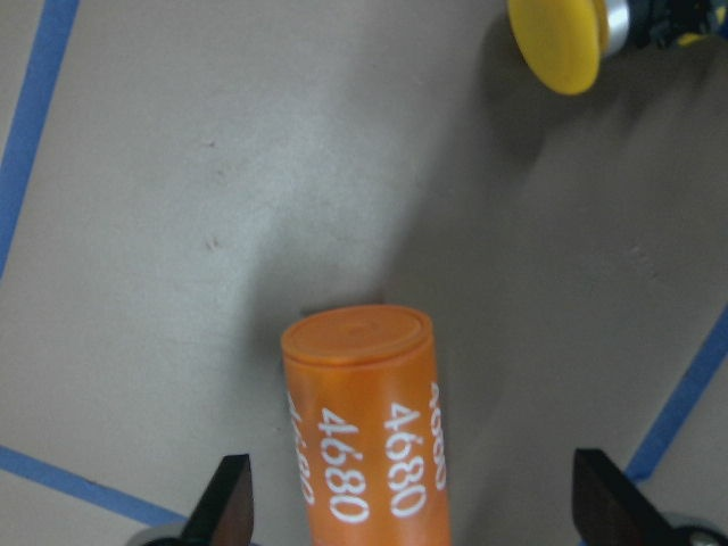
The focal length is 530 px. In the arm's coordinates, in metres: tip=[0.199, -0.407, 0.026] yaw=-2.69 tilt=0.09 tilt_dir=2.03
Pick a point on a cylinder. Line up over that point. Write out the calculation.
Cylinder: pixel (360, 363)
Spot straight below the gripper: (407, 464)
Error right in the image ~ -0.014 m
Error up in the image ~ 0.036 m
Image right, in the arm's axes = (cos(yaw), sin(yaw)) = (cos(-2.69), sin(-2.69)) = (-0.900, -0.436)
Image up, in the arm's axes = (-sin(yaw), cos(yaw)) = (0.436, -0.900)
Move = error right * image right + error up * image up = -0.014 * (-0.900, -0.436) + 0.036 * (0.436, -0.900) = (0.028, -0.026) m
New position = tip + move = (0.199, -0.407) + (0.028, -0.026) = (0.227, -0.433) m
Length of the move = sqrt(0.028**2 + (-0.026)**2) = 0.038 m
Lined up to begin with (within 0.02 m)? 0.038 >= 0.02, so no
